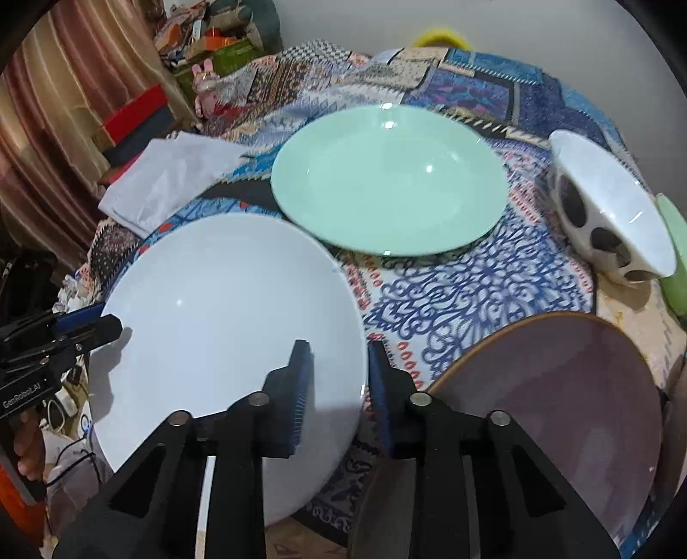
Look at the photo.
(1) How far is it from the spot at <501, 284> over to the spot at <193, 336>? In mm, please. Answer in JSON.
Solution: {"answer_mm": 189}
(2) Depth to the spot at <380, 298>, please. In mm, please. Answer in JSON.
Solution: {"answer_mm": 143}
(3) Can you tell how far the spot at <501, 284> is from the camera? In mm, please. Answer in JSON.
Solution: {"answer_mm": 124}
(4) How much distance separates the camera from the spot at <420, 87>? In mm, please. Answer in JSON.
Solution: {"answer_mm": 407}
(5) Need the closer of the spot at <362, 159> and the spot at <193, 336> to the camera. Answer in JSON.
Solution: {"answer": "spot at <193, 336>"}
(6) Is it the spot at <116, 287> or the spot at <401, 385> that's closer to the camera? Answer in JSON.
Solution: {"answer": "spot at <401, 385>"}
